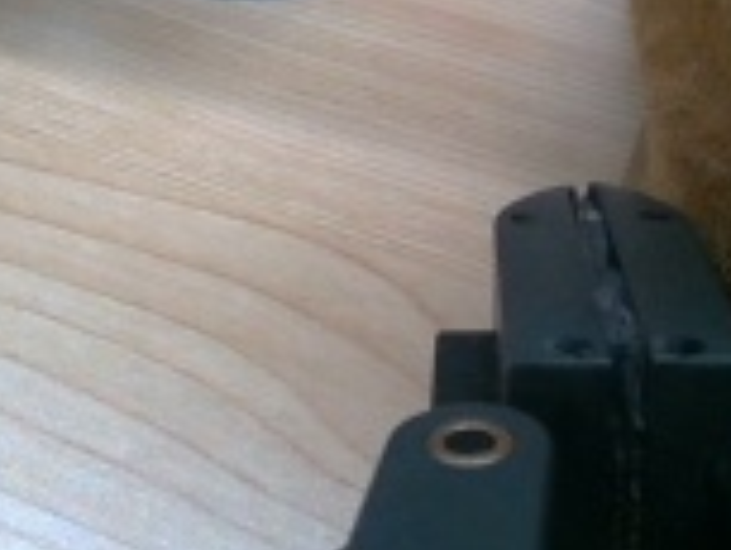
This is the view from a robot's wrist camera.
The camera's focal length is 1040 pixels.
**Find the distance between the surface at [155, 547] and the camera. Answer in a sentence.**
The camera is 15.0 cm from the surface at [155, 547].

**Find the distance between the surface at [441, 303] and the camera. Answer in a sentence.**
The camera is 17.5 cm from the surface at [441, 303].

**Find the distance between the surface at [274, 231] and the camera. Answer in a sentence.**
The camera is 18.9 cm from the surface at [274, 231].

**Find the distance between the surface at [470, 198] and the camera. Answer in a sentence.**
The camera is 19.1 cm from the surface at [470, 198].

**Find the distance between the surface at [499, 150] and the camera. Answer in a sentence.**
The camera is 20.0 cm from the surface at [499, 150].

